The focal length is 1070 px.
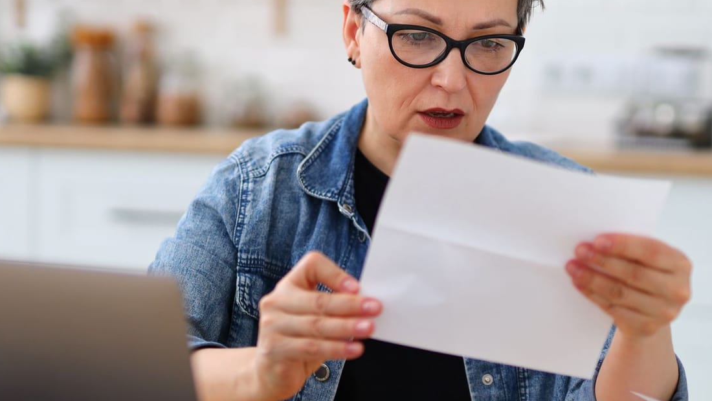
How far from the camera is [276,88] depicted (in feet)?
10.8

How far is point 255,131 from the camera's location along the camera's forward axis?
3.06m

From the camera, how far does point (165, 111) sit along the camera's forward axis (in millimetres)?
3233

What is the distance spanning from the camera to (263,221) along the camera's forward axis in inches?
49.4

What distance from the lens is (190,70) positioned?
3326mm

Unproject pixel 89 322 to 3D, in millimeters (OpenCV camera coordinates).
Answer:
(-168, 77, 690)

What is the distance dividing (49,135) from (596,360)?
2.21 meters

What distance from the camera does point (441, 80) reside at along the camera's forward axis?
1.16 m

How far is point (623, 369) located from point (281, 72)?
93.7 inches

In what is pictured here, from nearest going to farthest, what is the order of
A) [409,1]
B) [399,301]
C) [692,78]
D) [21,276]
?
1. [21,276]
2. [399,301]
3. [409,1]
4. [692,78]

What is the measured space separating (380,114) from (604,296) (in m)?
0.44

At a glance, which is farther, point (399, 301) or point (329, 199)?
point (329, 199)

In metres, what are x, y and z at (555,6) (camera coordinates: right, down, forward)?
(0.56, -0.55, 3.02)

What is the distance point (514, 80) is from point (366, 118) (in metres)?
1.77

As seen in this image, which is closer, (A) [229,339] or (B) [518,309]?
(B) [518,309]

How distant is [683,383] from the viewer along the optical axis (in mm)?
1054

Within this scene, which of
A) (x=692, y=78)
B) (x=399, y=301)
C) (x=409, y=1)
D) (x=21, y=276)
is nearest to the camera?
(x=21, y=276)

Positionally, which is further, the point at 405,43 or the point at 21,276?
the point at 405,43

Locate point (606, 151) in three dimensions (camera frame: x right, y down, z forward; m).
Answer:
(0.58, -0.11, 2.44)

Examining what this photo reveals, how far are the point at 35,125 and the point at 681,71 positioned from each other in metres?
1.89

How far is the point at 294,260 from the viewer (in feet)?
4.15

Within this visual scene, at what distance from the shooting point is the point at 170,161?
271 centimetres

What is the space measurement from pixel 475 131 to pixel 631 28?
6.14 feet
